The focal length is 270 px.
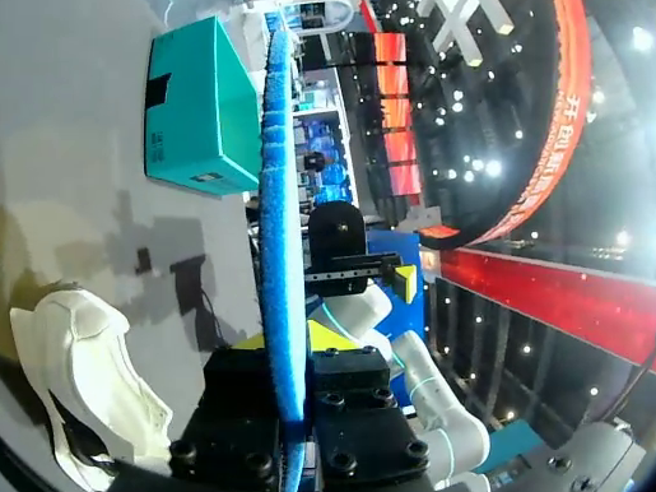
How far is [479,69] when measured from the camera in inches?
167.06

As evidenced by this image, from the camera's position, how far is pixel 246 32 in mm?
3851

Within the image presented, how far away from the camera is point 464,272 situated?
5881 mm

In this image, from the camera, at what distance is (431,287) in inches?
293.40

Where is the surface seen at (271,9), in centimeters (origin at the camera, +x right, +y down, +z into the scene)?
(-107.6, -487.3, 389.8)

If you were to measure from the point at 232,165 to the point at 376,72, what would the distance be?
748.6 centimetres

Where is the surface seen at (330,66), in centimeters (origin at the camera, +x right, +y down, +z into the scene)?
(13.9, -467.8, 597.4)

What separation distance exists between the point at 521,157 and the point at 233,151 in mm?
5312

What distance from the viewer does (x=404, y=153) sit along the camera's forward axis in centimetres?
675.6

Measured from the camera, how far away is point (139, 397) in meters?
0.171

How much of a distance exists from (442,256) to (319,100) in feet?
17.163

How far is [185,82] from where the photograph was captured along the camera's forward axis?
0.338 meters

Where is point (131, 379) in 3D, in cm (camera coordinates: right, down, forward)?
(-16.9, 12.4, 17.1)

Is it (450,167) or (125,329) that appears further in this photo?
(450,167)

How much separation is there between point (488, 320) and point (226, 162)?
6869 mm

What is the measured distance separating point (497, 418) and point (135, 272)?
791.9 centimetres

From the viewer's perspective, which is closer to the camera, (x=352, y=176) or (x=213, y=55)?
(x=213, y=55)

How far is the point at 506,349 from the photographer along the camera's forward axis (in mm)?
4889

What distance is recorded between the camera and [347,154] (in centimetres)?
657.3

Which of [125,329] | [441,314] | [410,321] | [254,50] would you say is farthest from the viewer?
[441,314]

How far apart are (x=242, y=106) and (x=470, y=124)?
615.6 cm

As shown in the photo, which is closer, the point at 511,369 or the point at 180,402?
the point at 180,402

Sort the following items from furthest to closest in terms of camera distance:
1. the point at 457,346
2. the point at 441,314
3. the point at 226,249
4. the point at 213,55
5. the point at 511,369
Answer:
the point at 441,314, the point at 457,346, the point at 511,369, the point at 226,249, the point at 213,55
